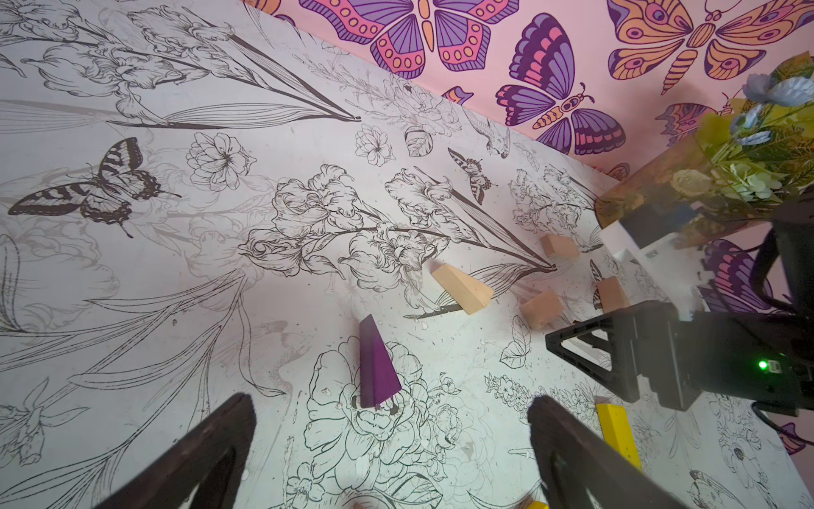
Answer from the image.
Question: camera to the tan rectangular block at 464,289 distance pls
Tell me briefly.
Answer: I'd estimate 11.6 in.

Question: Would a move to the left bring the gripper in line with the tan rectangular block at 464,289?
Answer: No

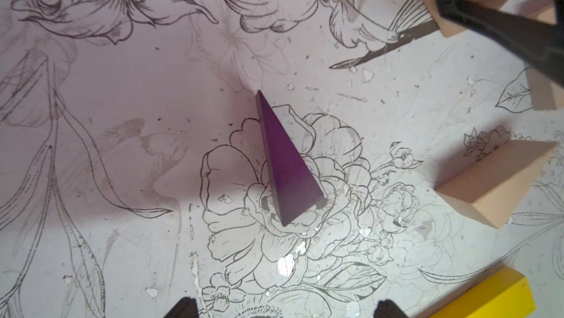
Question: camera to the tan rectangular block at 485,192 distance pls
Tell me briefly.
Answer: I'd estimate 5.9 in.

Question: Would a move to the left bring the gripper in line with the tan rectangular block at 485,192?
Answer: No

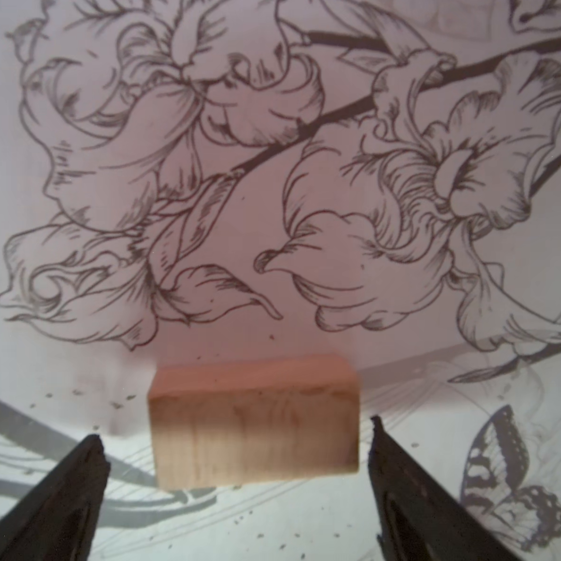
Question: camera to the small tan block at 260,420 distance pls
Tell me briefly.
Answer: I'd estimate 3.6 in.

